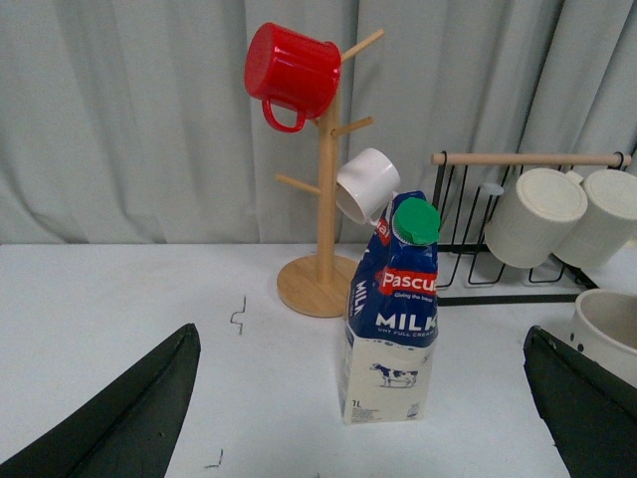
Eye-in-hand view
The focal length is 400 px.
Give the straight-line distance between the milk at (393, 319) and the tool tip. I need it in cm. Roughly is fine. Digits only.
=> 19
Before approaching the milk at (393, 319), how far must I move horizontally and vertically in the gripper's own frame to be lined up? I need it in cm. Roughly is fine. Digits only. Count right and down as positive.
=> [4, 12]
